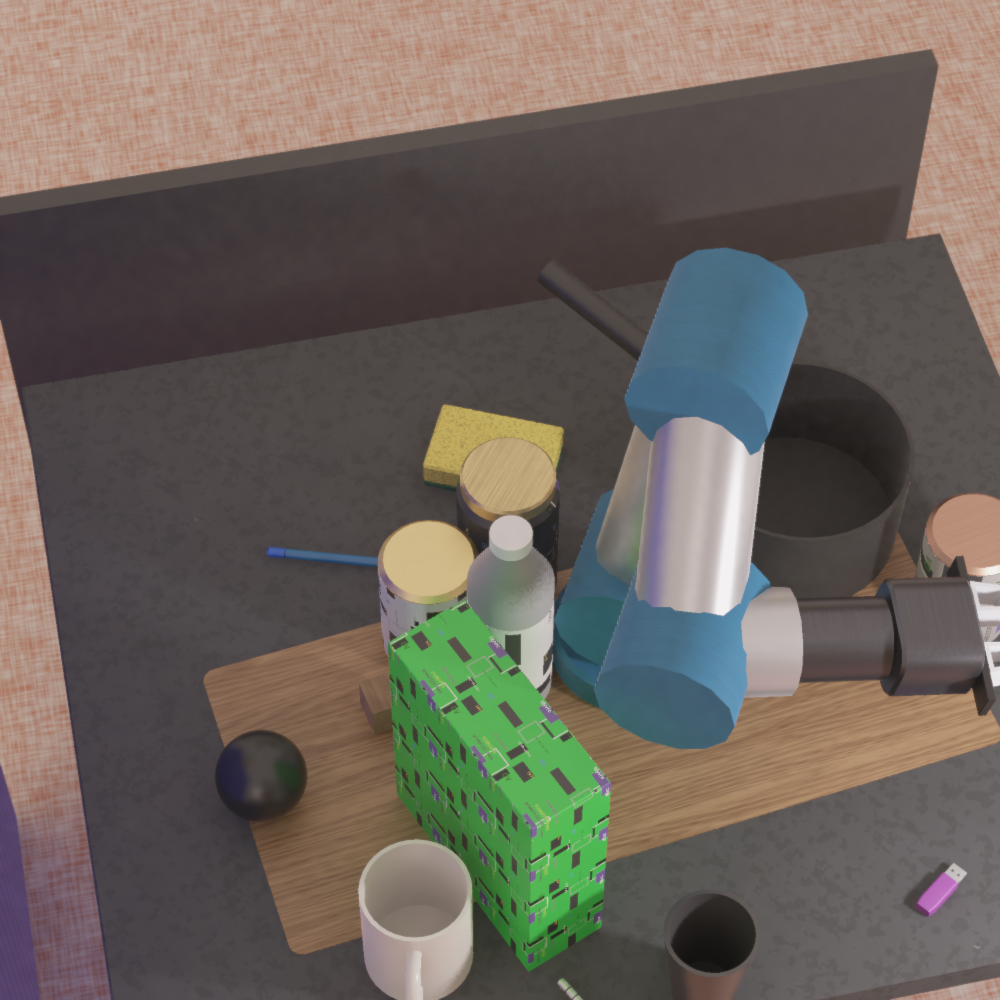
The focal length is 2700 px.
<question>Which is farther out, the point at (193,20) or the box at (499,783)?</question>
<answer>the point at (193,20)</answer>
<question>Which is farther out, the point at (32,375) or the bottle at (516,598)?</question>
<answer>the point at (32,375)</answer>
<question>Which is farther out, the point at (213,10) or the point at (736,429)?</question>
<answer>the point at (213,10)</answer>
